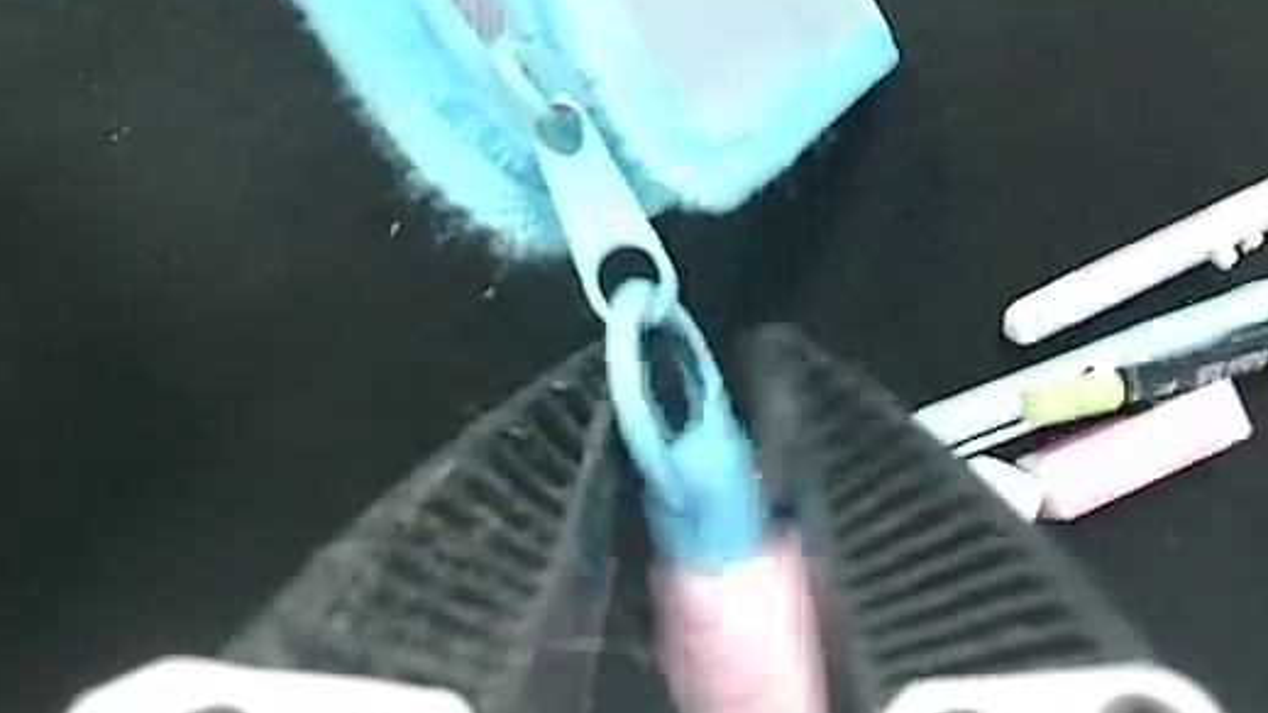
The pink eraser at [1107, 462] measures 1.7 cm across.
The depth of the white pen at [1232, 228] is 29.5 cm.
